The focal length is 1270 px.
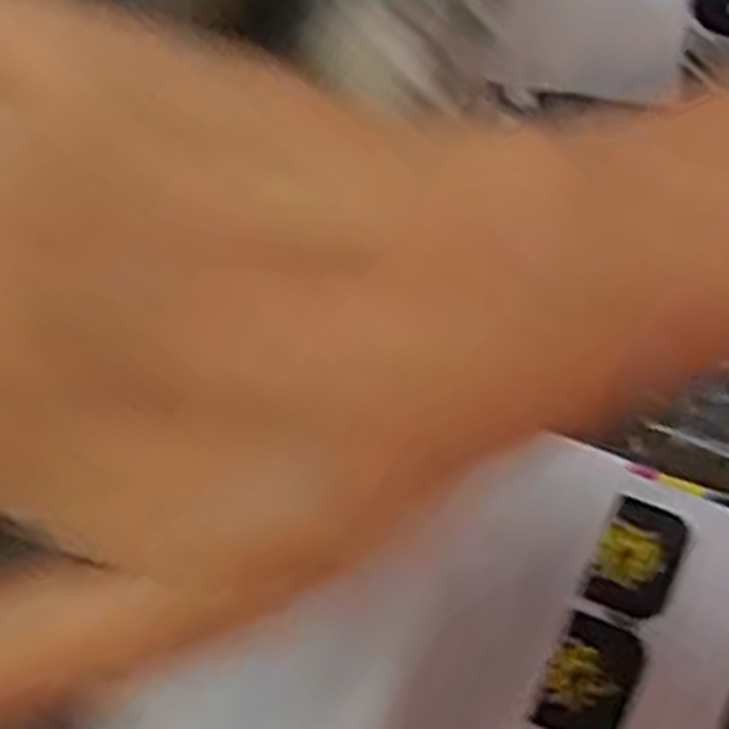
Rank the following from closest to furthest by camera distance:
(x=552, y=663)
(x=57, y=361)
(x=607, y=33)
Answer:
(x=57, y=361), (x=552, y=663), (x=607, y=33)

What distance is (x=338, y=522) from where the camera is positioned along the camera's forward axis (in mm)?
200

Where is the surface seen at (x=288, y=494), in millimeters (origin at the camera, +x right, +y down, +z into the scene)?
(-11, 20, 198)

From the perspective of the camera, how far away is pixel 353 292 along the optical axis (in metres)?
0.199

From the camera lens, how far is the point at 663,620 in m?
0.510

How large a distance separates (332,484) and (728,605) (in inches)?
13.96

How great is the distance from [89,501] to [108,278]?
0.106ft

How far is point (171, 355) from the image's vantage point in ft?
0.633

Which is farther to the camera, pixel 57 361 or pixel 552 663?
pixel 552 663

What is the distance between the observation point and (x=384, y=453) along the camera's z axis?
202 millimetres

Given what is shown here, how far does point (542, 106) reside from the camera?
0.622 meters

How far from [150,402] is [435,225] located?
51mm

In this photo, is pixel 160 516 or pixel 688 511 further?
pixel 688 511

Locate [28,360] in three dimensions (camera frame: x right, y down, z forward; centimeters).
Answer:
(-4.6, -0.1, 18.8)

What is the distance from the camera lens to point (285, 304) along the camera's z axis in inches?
7.76

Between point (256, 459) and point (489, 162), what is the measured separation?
0.062 meters

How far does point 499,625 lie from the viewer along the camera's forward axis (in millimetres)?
510

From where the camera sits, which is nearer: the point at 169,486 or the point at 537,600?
the point at 169,486

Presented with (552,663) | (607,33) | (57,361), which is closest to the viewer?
(57,361)

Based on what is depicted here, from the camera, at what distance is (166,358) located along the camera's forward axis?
19.3 centimetres

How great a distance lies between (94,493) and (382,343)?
47 mm

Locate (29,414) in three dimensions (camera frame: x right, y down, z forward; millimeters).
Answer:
(-46, 7, 188)
